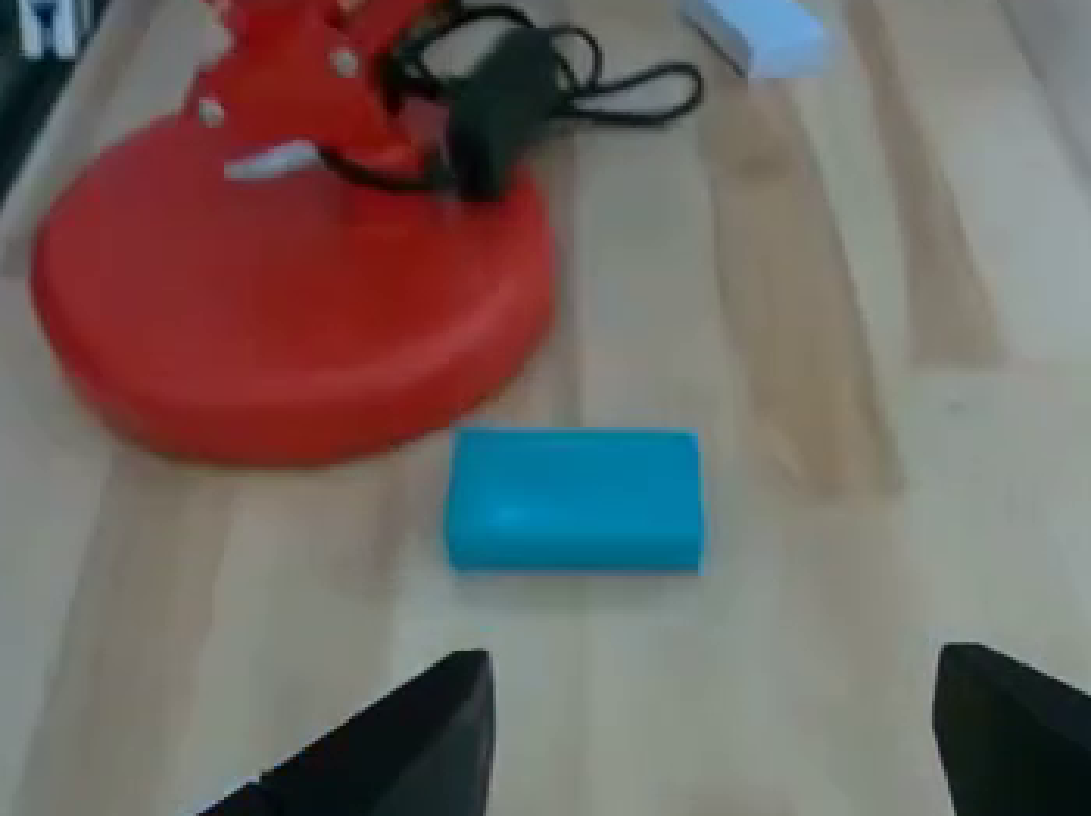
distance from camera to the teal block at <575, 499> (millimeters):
248
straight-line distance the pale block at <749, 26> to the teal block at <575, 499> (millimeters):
238
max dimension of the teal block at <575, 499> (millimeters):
62
